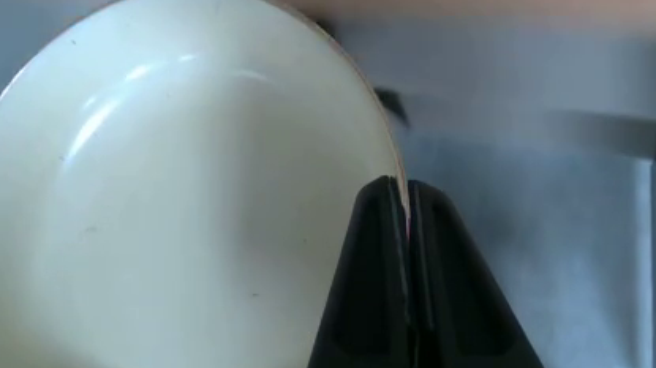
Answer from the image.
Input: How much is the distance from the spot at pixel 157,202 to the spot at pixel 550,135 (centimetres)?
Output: 69.4 centimetres
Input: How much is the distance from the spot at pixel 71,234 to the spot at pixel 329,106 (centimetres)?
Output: 10.5 centimetres
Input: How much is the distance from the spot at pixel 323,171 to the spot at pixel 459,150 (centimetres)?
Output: 81.5 centimetres
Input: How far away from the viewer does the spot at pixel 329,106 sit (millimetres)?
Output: 161 millimetres
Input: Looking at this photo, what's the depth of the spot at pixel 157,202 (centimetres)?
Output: 18.8 centimetres
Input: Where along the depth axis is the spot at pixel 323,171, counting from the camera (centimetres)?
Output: 16.5 centimetres
